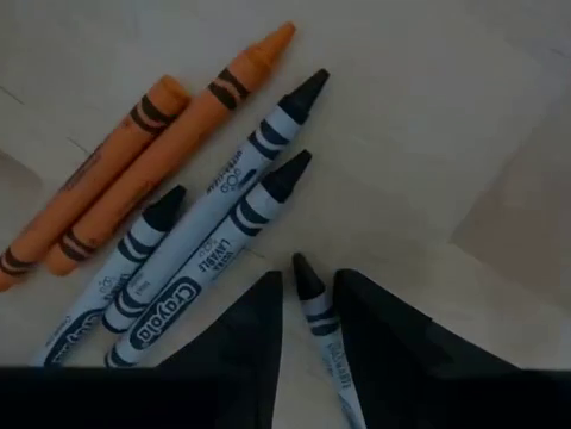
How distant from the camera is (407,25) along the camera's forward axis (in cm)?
8.2

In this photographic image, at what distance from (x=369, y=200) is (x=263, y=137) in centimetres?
2.9

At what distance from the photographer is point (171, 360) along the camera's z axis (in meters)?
0.060

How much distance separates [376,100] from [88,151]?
0.231 ft

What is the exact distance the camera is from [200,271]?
92 mm

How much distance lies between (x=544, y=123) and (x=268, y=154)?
2.39 inches

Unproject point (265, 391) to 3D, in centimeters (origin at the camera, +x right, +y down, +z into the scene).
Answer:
(-0.4, 3.2, 7.0)

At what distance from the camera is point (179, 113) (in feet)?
0.288

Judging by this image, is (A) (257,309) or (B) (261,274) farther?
(B) (261,274)

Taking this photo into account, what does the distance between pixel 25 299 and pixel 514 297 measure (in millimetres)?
128

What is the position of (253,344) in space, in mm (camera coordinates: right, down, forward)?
(-5, 21, 63)

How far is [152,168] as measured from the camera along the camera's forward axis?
87mm

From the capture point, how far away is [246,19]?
0.085 m

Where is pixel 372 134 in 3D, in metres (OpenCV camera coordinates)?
(0.020, -0.018, 0.089)

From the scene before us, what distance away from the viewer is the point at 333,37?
84 mm

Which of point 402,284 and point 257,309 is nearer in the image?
point 257,309

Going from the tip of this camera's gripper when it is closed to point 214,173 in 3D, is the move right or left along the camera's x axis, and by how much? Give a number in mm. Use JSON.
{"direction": "left", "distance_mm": 26}

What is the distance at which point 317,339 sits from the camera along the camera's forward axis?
10.3cm

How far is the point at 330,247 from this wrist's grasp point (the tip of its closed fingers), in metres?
0.017

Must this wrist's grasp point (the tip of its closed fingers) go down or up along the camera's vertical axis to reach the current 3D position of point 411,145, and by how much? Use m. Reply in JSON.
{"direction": "up", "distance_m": 0.035}

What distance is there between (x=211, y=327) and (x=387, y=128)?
57 millimetres

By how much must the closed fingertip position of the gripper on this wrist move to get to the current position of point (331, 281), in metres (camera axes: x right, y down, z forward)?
(0.003, -0.002, -0.011)

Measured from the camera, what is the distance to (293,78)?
0.087 m

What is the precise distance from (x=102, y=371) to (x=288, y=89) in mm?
70
